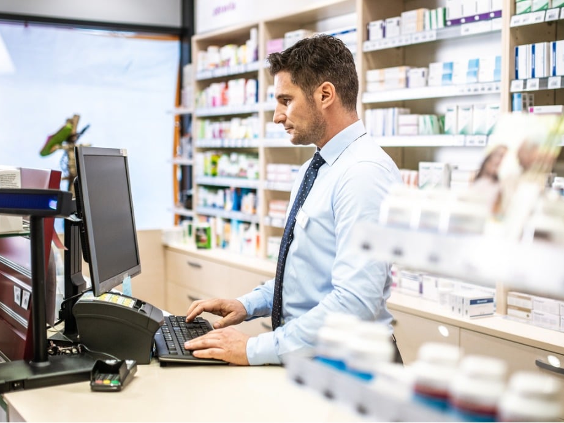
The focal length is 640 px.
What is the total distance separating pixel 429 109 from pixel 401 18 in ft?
1.95

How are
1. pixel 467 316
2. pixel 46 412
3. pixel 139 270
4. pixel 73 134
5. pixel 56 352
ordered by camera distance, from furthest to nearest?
1. pixel 73 134
2. pixel 467 316
3. pixel 139 270
4. pixel 56 352
5. pixel 46 412

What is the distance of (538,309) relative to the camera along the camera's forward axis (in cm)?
308

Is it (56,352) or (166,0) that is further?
(166,0)

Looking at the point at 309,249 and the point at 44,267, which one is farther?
the point at 309,249

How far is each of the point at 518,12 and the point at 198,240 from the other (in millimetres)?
3287

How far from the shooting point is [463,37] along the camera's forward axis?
3.87 metres

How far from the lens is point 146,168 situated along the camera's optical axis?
6781 millimetres

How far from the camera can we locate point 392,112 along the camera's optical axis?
12.9 ft

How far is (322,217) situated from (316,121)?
1.20 ft

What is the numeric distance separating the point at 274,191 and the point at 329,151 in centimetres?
301

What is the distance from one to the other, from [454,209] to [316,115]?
1271 millimetres

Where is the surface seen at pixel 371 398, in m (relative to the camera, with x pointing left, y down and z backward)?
(-0.14, 0.30, -1.02)

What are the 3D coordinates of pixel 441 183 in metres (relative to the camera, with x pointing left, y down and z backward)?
(-0.90, -0.16, -3.61)

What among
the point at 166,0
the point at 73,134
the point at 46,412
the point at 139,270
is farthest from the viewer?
the point at 166,0

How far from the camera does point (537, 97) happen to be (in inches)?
129

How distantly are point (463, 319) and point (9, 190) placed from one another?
221 cm

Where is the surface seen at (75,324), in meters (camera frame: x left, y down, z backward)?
(0.74, 0.41, -2.32)

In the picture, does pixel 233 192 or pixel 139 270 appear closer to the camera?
pixel 139 270

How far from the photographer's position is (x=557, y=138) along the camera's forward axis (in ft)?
3.49

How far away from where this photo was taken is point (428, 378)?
1.00 meters

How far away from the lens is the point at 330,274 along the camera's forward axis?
2106 millimetres

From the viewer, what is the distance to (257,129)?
5245 mm
